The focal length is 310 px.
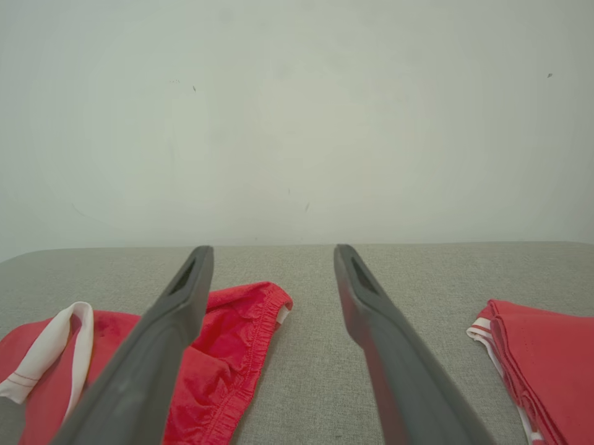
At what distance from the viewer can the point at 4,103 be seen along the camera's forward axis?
0.609 meters

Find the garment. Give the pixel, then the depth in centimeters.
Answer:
[234, 358], 25.2 centimeters

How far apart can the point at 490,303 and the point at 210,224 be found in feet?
1.717

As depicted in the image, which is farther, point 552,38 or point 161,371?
point 552,38

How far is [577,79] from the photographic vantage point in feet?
1.428

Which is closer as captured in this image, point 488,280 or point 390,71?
point 488,280

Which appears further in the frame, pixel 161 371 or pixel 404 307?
pixel 404 307

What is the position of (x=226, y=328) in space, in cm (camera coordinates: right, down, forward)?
(-6.3, 9.5, 27.0)

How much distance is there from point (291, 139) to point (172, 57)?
9.80 inches

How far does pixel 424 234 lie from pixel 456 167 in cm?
13.3

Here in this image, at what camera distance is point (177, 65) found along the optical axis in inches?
20.28

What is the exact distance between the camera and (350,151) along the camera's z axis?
1.749 ft

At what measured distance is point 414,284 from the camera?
13.50 inches

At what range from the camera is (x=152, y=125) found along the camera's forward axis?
0.572 m

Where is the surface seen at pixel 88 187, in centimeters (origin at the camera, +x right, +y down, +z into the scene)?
(-47.5, -8.0, 66.7)

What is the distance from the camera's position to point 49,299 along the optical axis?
14.81 inches

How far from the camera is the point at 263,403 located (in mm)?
230

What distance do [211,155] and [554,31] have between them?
22.12 inches
